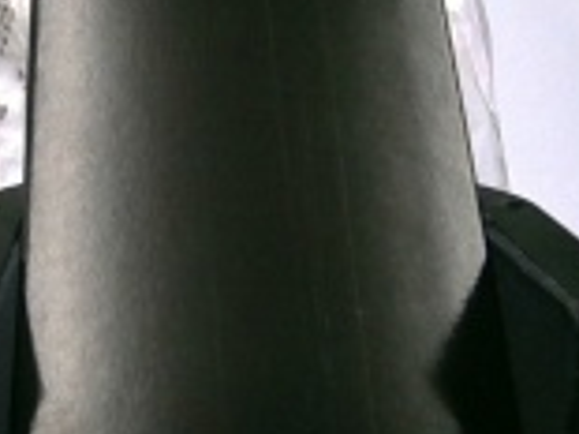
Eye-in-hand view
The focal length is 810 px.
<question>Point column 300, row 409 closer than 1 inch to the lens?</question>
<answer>No</answer>
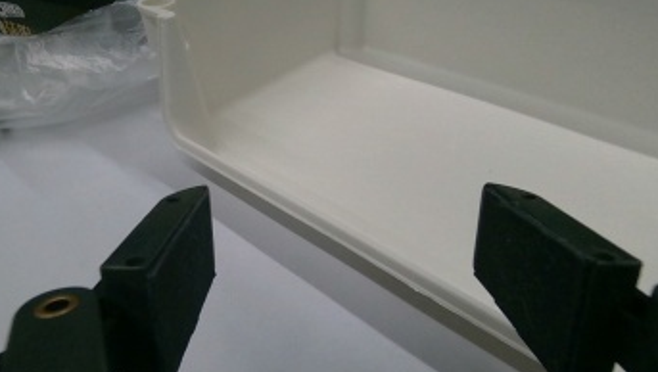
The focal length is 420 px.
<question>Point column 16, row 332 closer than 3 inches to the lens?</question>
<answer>Yes</answer>
